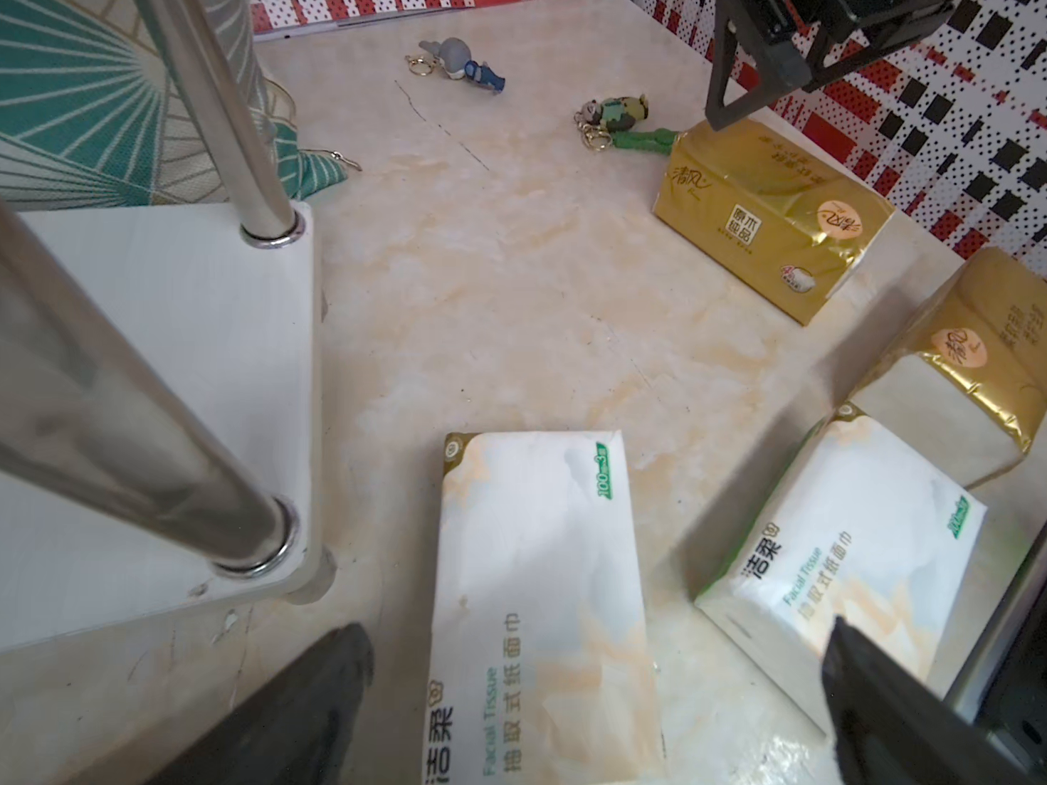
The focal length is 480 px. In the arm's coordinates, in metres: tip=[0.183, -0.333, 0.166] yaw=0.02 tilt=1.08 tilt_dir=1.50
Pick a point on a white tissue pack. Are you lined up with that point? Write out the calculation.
White tissue pack: at (535, 551)
Going straight down, the gripper lands at: (542, 690)
Gap right in the picture ≈ -0.006 m
Gap up in the picture ≈ 0.047 m
Picture right, in the arm's axes = (cos(yaw), sin(yaw)) = (cos(0.02), sin(0.02)) = (1.000, 0.020)
Picture up, in the arm's axes = (-sin(yaw), cos(yaw)) = (-0.020, 1.000)
Move = gap right * picture right + gap up * picture up = -0.006 * (1.000, 0.020) + 0.047 * (-0.020, 1.000) = (-0.007, 0.047) m
Goal = tip + move = (0.183, -0.333) + (-0.007, 0.047) = (0.176, -0.286) m
Length of the move = sqrt((-0.007)^2 + 0.047^2) = 0.048 m
Lined up (within 0.02 m)? 0.048 >= 0.02, so no
